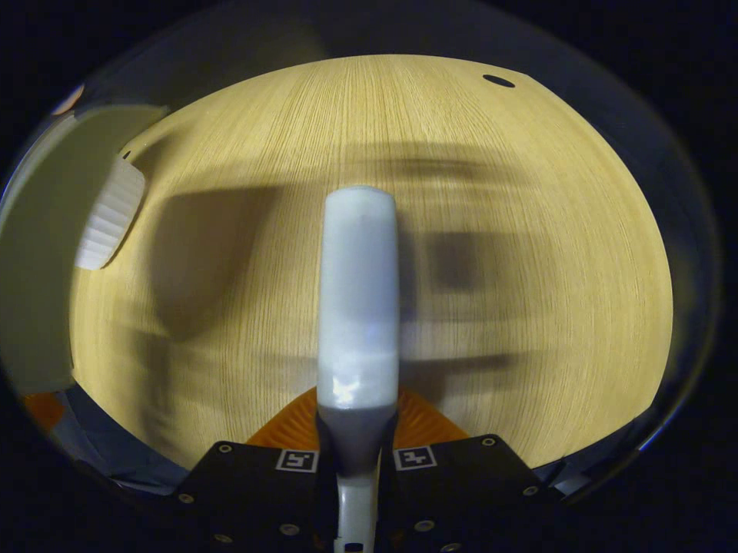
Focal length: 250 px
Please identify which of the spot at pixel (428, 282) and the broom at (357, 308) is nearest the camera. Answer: Looks like the broom at (357, 308).
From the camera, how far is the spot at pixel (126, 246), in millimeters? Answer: I'd say 202mm.
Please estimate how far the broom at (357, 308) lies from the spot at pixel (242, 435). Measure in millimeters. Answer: Close to 156mm.
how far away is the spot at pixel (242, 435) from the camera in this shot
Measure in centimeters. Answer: Its depth is about 13.8cm.
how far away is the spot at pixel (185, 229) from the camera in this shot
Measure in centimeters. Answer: About 19.0cm.
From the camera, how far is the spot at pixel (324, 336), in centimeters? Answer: It's about 10.3cm away.
